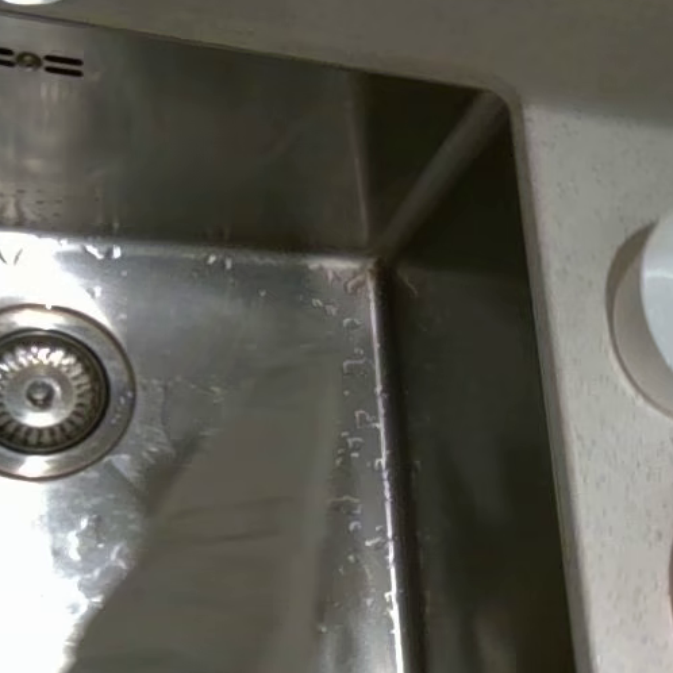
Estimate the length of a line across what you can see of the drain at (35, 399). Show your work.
True size ≈ 10.9 cm
Edge pixels: (35, 307), (35, 477)
Apparent size = 477 - 307 = 170 px
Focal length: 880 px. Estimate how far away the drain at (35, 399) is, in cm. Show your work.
Distance from the camera = focal length * true size / apparent size = 880 * 10.9 / 170 = 56.4 cm
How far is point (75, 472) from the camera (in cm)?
54.4
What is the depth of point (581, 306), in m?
0.463
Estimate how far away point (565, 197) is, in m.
0.478
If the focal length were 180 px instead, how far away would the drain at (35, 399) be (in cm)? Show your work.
Distance from the camera = focal length * true size / apparent size = 180 * 10.9 / 170 = 11.5 cm
